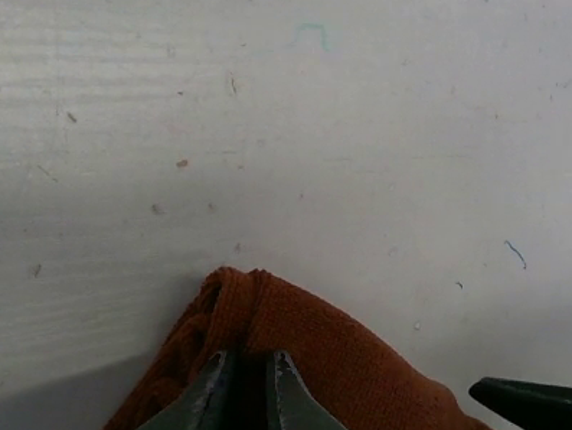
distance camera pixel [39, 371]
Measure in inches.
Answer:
Its depth is about 5.6 inches.
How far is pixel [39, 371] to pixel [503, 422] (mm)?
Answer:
Just about 224 millimetres.
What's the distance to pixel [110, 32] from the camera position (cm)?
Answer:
Depth: 15.2 centimetres.
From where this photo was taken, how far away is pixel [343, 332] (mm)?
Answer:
Approximately 156 millimetres.
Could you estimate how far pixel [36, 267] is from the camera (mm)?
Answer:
It's about 142 millimetres away.
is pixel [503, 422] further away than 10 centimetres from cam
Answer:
yes
